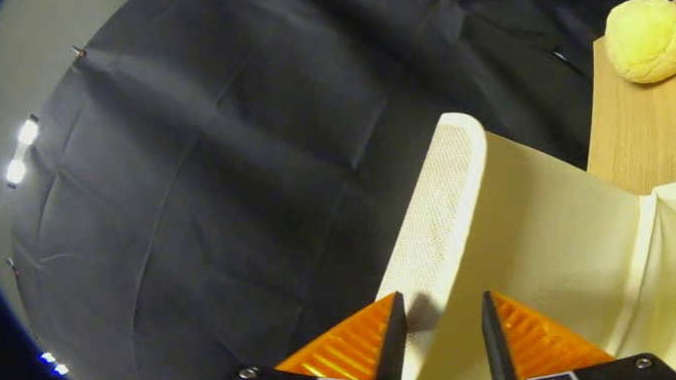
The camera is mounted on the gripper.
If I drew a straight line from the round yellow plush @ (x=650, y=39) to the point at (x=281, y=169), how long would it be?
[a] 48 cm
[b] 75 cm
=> [b] 75 cm
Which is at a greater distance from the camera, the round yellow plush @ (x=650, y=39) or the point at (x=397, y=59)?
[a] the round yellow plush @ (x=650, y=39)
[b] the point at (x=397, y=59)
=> [b] the point at (x=397, y=59)
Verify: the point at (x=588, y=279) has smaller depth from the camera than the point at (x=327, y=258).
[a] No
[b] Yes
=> [b] Yes
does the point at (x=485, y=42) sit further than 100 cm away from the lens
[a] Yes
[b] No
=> [b] No
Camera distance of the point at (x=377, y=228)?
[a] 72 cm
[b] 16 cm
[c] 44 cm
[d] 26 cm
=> [a] 72 cm
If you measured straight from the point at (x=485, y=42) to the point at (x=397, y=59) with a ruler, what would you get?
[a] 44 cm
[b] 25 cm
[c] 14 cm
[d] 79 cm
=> [b] 25 cm
